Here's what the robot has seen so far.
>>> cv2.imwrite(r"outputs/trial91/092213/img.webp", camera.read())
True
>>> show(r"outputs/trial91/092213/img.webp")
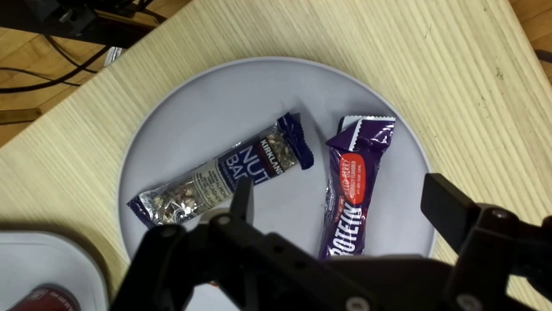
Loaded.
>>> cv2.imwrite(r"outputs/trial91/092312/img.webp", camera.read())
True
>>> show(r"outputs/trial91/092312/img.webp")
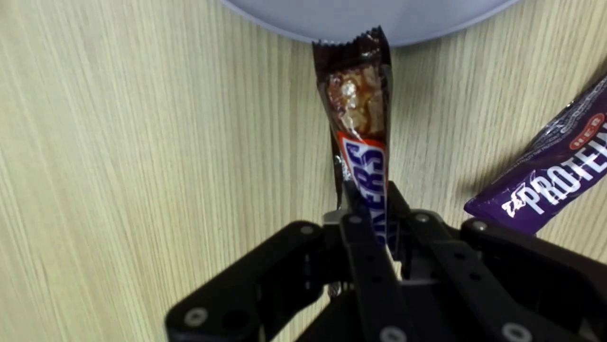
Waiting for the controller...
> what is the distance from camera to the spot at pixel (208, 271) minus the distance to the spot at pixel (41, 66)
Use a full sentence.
The distance from the camera to the spot at pixel (208, 271) exceeds that to the spot at pixel (41, 66) by 5.0 cm.
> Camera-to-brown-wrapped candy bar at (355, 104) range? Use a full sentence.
The distance from the camera to the brown-wrapped candy bar at (355, 104) is 13.9 cm.
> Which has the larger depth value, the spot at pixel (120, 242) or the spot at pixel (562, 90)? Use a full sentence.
Comparing the spot at pixel (120, 242) with the spot at pixel (562, 90), the object at greater depth is the spot at pixel (120, 242).
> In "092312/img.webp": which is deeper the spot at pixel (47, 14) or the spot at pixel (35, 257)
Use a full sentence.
Looking at the spot at pixel (47, 14) and the spot at pixel (35, 257), the one further back is the spot at pixel (35, 257).
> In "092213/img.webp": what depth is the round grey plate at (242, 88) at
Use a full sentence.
Along the camera's viewing axis, the round grey plate at (242, 88) is 24.8 cm out.
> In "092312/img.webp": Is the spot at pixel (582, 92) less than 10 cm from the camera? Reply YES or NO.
NO
